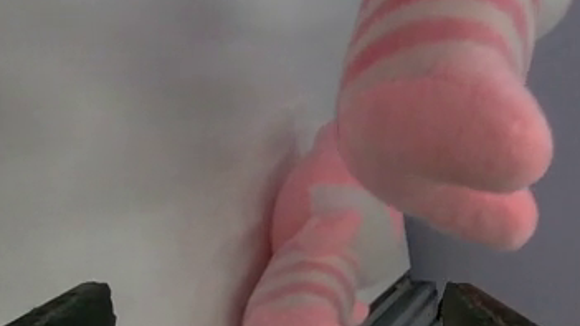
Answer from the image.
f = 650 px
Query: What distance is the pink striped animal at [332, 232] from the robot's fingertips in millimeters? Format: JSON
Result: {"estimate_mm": 259}
